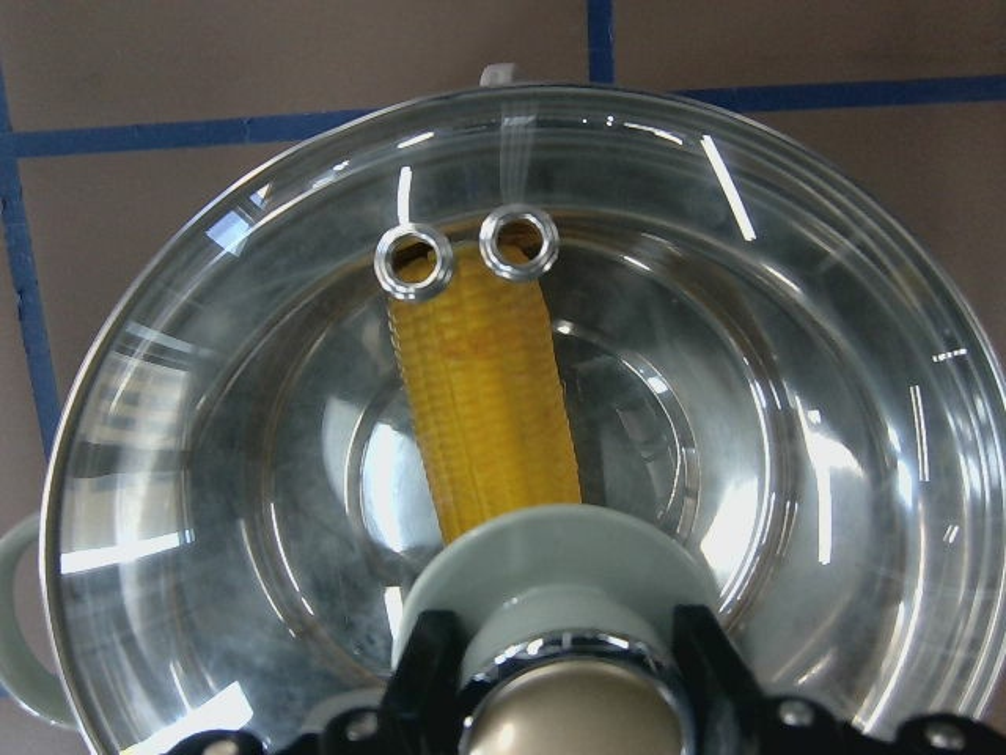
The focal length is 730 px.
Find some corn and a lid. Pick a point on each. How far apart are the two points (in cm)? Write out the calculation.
Corn: pixel (480, 409), depth ≈ 21.9 cm
Lid: pixel (755, 315), depth ≈ 22.5 cm
Offset in the image plane ≈ 9.0 cm
Depth offset = 22.5 − 21.9 = 0.6 cm
Total distance = √(offset in the image plane² + depth offset²) = √(9.0² + 0.6²) = 9.0 cm
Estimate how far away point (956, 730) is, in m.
0.100
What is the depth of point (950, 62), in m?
0.294
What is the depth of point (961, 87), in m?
0.296
